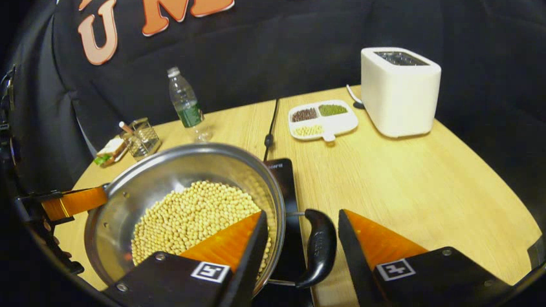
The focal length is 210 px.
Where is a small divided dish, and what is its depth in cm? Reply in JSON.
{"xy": [326, 118], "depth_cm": 46.0}
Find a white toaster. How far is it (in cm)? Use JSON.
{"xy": [400, 74], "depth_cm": 28.6}
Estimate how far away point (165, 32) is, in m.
0.524
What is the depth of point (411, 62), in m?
0.330
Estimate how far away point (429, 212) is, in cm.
21.7
